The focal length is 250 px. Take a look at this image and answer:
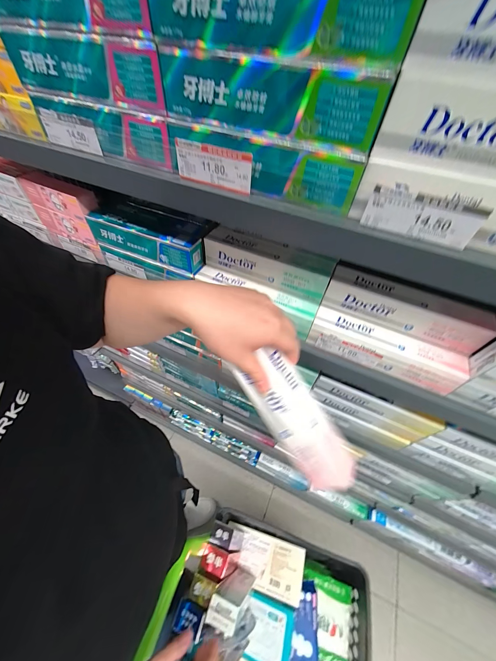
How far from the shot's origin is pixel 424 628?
94.1 cm

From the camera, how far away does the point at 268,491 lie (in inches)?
47.06

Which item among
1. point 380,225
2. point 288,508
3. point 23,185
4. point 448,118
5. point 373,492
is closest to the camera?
point 448,118

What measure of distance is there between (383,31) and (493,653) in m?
1.736

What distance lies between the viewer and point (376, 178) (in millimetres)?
242

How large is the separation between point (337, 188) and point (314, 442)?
0.301 meters

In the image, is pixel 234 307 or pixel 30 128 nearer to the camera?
pixel 234 307

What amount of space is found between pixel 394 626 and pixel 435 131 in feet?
4.897

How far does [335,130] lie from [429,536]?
1.237 metres

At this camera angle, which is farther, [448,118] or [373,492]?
[373,492]

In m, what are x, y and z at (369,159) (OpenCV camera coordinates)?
(0.117, -0.165, 0.236)

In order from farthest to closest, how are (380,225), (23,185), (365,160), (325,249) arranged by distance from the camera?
(23,185) → (325,249) → (380,225) → (365,160)

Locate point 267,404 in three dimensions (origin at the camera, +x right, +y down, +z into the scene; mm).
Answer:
(25, 95, 318)

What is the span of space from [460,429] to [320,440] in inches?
12.05

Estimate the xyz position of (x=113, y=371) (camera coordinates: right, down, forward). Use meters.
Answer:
(-0.741, 0.228, 1.353)

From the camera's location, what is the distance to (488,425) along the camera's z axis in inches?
15.51

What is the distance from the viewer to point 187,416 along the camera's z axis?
1.129 metres

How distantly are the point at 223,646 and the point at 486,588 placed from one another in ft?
3.464

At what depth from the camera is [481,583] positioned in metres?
0.876

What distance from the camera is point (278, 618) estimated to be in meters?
0.592

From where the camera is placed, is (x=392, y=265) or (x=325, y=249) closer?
(x=392, y=265)

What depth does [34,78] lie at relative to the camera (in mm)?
318

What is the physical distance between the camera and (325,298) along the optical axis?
419 mm
